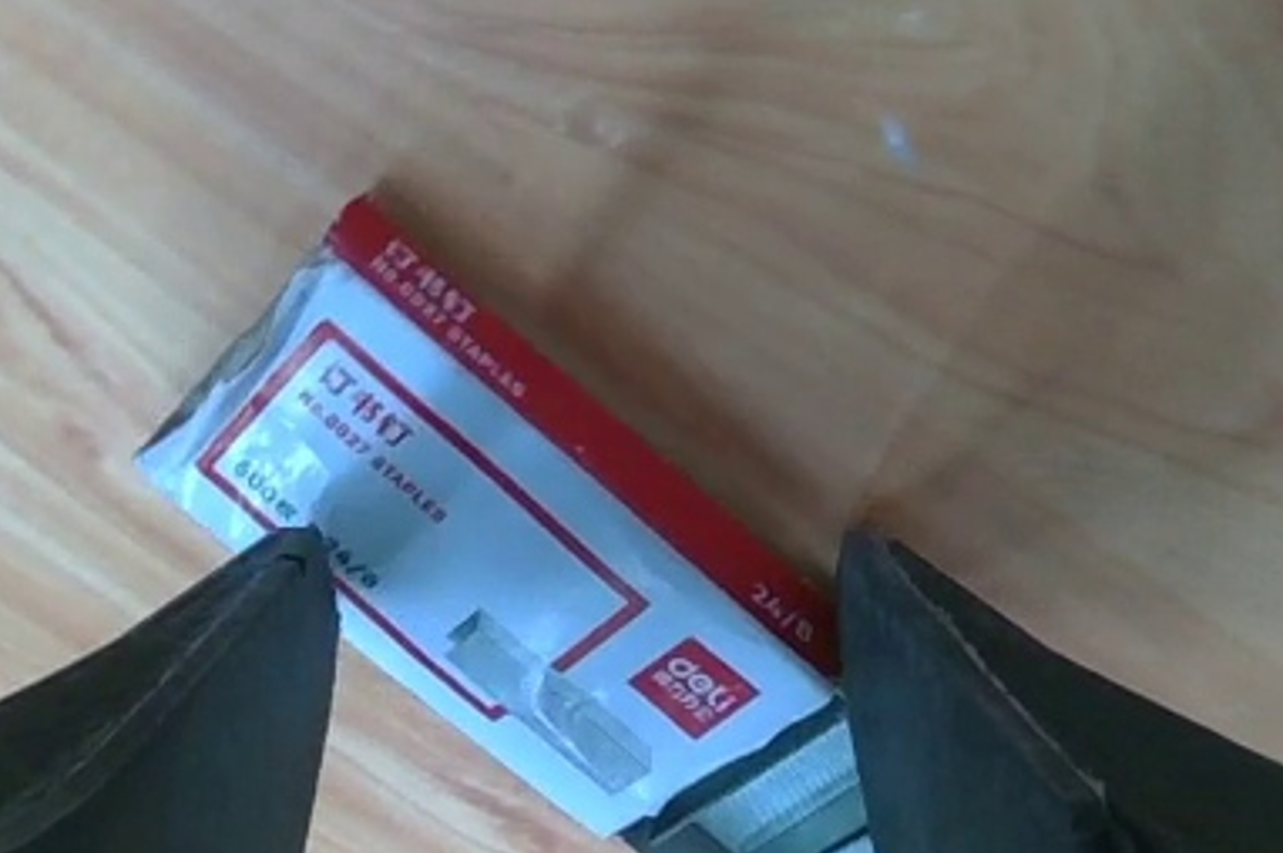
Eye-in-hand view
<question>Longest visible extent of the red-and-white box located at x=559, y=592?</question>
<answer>6.8 cm</answer>
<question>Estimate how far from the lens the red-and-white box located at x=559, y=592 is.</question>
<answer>14.8 cm</answer>
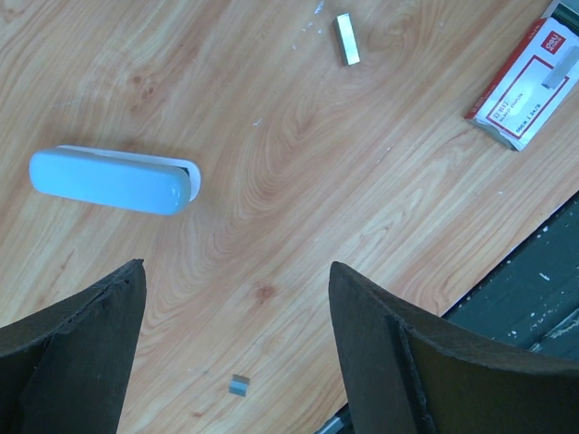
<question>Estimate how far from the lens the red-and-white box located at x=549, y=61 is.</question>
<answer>23.4 cm</answer>
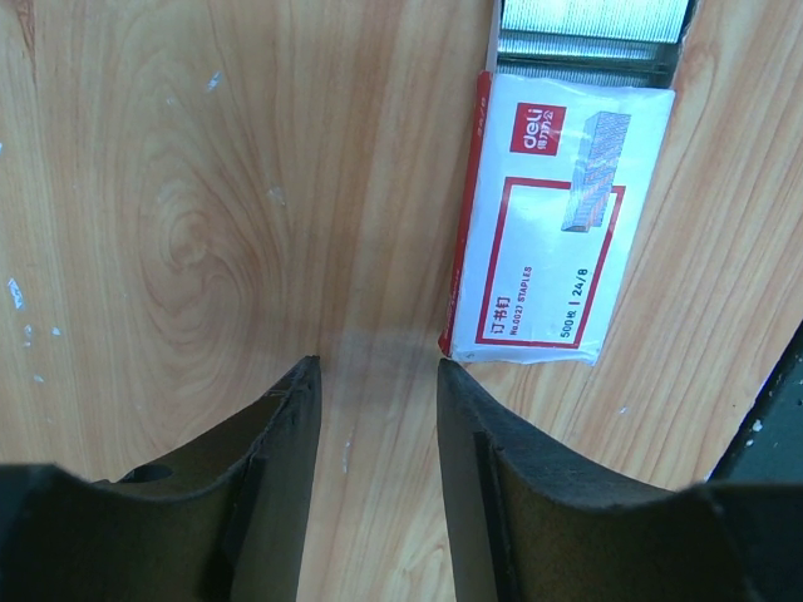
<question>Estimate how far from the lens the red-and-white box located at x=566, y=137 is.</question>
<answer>11.3 cm</answer>
